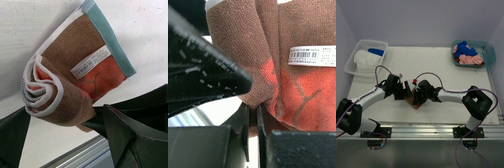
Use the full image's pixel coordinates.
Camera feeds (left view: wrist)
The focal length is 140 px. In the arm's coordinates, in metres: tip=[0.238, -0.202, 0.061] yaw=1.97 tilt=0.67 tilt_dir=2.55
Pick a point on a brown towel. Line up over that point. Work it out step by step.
Brown towel: pixel (76, 53)
Where the gripper would land: (67, 106)
Gap right in the picture: about 0.034 m
Gap up in the picture: about 0.043 m
Picture right, in the arm's axes = (cos(yaw), sin(yaw)) = (cos(1.97), sin(1.97)) = (-0.389, 0.921)
Picture up, in the arm's axes = (-sin(yaw), cos(yaw)) = (-0.921, -0.389)
Move = gap right * picture right + gap up * picture up = 0.034 * (-0.389, 0.921) + 0.043 * (-0.921, -0.389) = (-0.053, 0.015) m
Goal = tip + move = (0.238, -0.202) + (-0.053, 0.015) = (0.185, -0.187) m
Distance to move = sqrt((-0.053)^2 + 0.015^2) = 0.055 m
Lined up before moving (within 0.02 m)? 0.055 >= 0.02, so no
